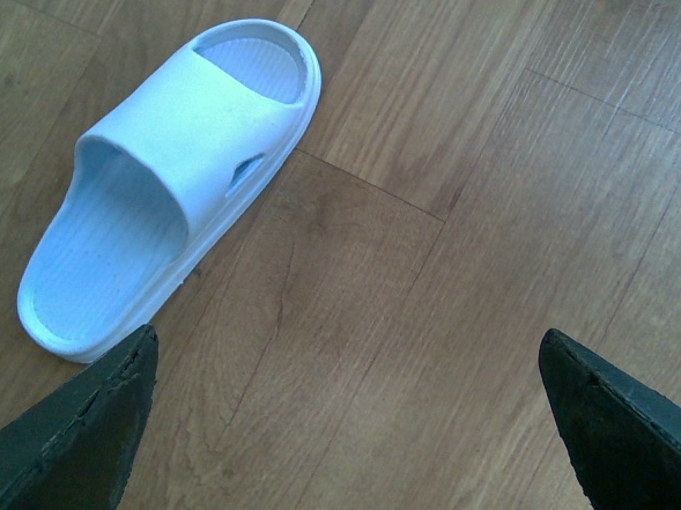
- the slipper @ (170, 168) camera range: 231 millimeters.
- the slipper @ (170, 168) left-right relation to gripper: Left.
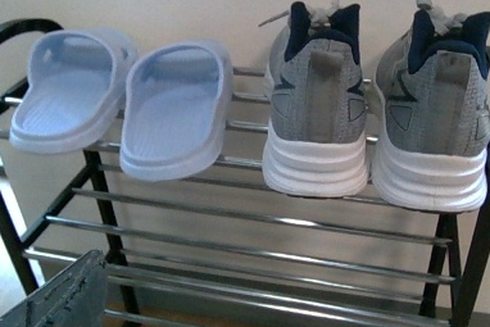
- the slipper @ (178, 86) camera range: 504 millimeters.
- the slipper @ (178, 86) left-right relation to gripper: Left.
